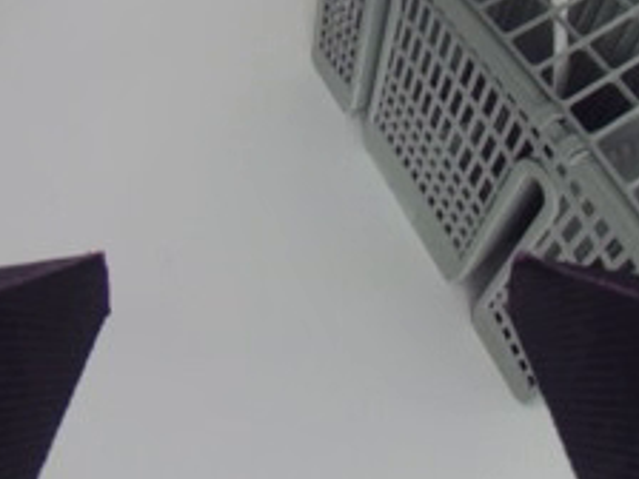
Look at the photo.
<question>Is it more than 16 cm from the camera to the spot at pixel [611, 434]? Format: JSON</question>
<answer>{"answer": false}</answer>
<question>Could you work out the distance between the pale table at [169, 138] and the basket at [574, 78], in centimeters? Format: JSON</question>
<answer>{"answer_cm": 19.2}</answer>
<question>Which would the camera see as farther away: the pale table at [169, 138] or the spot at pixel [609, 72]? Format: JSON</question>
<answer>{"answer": "pale table at [169, 138]"}</answer>
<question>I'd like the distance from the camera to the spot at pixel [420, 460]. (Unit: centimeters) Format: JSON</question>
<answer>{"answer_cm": 24.0}</answer>
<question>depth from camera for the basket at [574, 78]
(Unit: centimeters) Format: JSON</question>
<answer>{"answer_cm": 18.1}</answer>
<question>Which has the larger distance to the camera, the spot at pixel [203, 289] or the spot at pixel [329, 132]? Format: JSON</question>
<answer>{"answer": "spot at pixel [329, 132]"}</answer>
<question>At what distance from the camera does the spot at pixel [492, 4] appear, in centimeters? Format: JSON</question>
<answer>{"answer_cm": 19.3}</answer>
